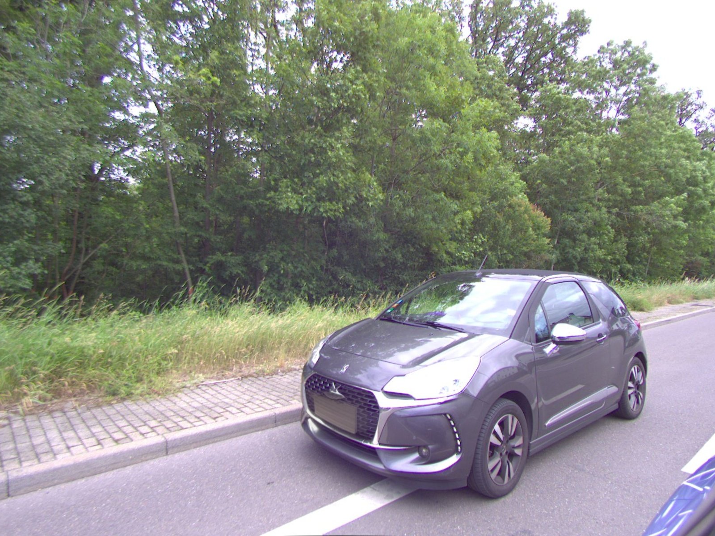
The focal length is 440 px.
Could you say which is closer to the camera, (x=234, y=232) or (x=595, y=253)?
(x=234, y=232)

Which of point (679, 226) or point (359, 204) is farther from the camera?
point (679, 226)

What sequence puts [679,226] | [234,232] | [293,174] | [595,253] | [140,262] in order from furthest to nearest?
1. [679,226]
2. [595,253]
3. [234,232]
4. [293,174]
5. [140,262]

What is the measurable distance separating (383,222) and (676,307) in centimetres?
1035

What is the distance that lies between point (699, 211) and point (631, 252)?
453 centimetres

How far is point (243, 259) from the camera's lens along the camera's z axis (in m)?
13.3

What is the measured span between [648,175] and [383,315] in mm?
27483

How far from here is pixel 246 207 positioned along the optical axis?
12.7 meters

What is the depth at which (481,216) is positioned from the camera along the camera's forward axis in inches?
741

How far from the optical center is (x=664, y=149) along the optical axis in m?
24.9

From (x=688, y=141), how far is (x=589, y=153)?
7499 millimetres

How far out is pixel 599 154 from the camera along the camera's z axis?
22567mm

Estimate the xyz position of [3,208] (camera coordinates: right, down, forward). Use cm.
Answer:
(-639, -104, 775)

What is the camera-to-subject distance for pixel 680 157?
2509cm

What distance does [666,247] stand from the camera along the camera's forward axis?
3028cm

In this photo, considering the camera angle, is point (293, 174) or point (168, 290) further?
point (168, 290)

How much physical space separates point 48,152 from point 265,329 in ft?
19.7

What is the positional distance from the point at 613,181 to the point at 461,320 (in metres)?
30.0

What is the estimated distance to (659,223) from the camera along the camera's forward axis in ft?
89.1

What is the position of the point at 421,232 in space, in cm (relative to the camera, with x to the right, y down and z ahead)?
(215, -118, 1522)

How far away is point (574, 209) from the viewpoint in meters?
25.0

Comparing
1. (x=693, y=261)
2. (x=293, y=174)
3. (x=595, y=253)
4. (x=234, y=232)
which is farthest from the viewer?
(x=693, y=261)

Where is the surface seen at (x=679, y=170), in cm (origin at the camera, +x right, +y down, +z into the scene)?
(1849, -542, 2624)
